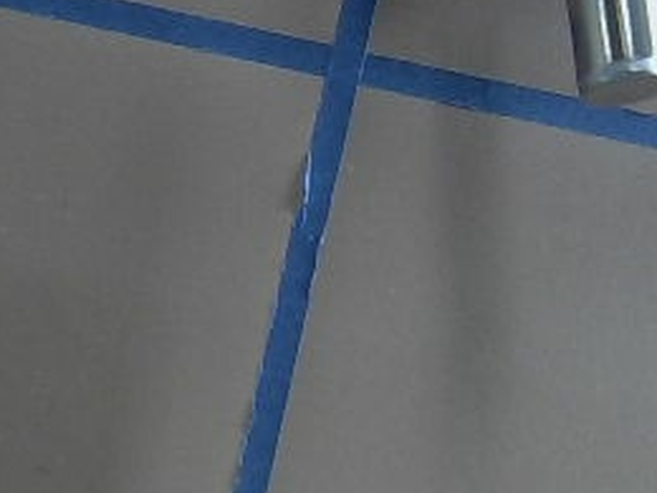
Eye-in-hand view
> From this vantage point, how far off is pixel (501, 49)?
0.367m.
> So how far away from us is pixel (142, 436) in this picture?
0.350m.
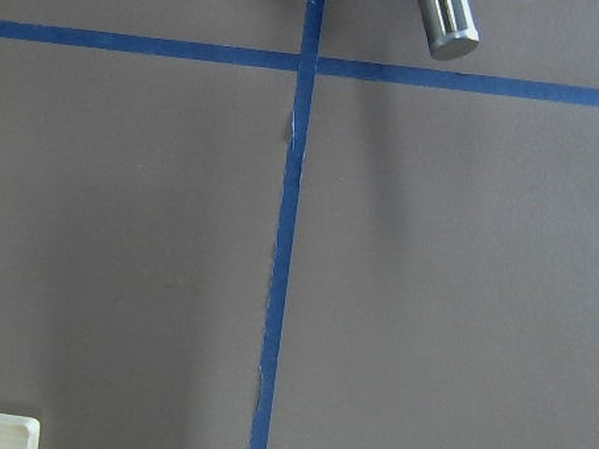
> From this vantage point, how far off is pixel (558, 5)?
0.371m.
> So how far away from us is pixel (296, 308) in this picture?
0.359m.
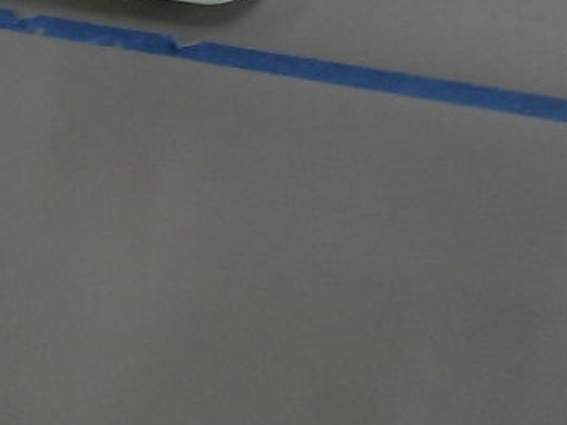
> From this vantage point, how far off is pixel (192, 317)?
0.331m.
> So how far away from us is pixel (131, 155) in this picture?
0.339m.
